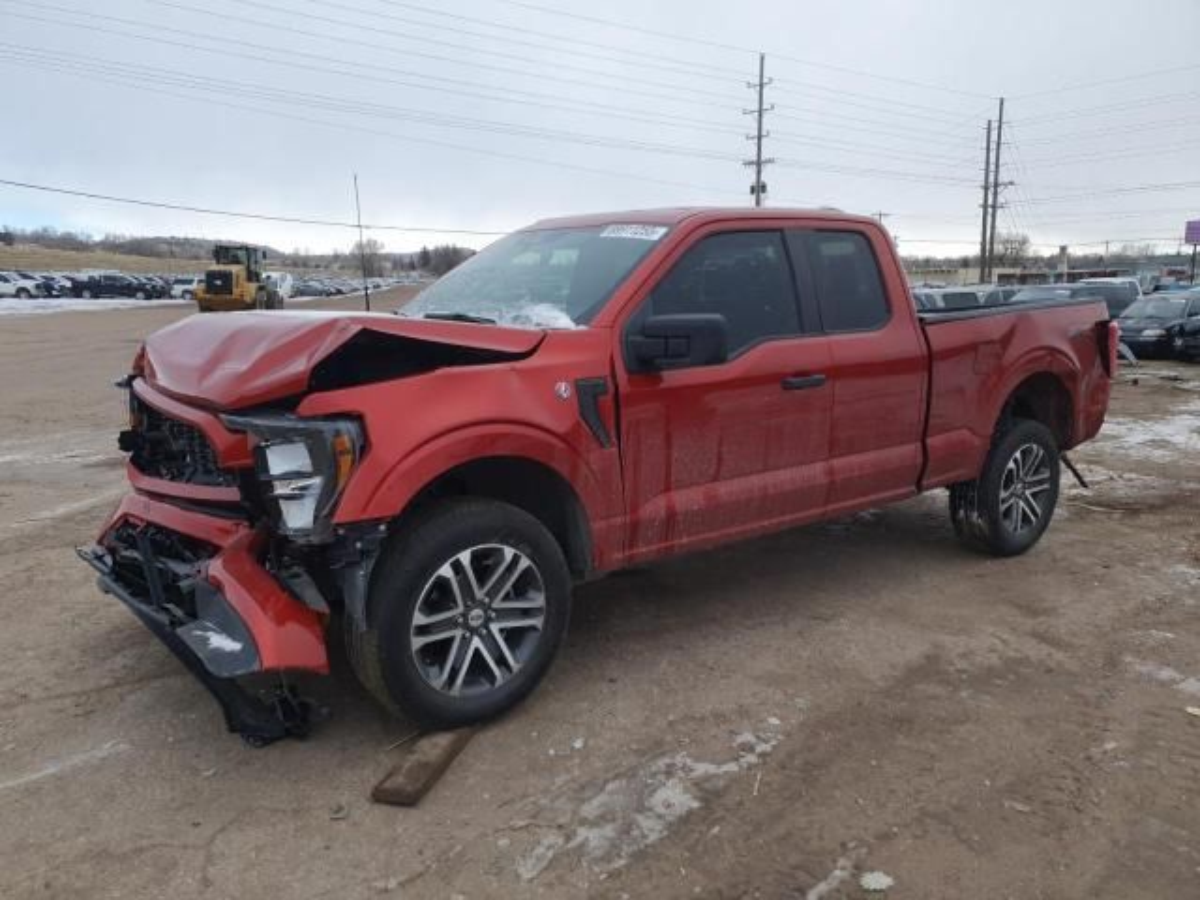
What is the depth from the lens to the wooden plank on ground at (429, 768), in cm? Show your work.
Edge pixels: (466, 728), (392, 806)
Actual size across the line of sight ≈ 36.5 cm
Size in the image = √((466 − 392)² + (806 − 728)²) = 108 px
Focal length ≈ 950 px
Distance = focal length × actual size / size in the image = 950 × 36.5 / 108 = 321.1 cm
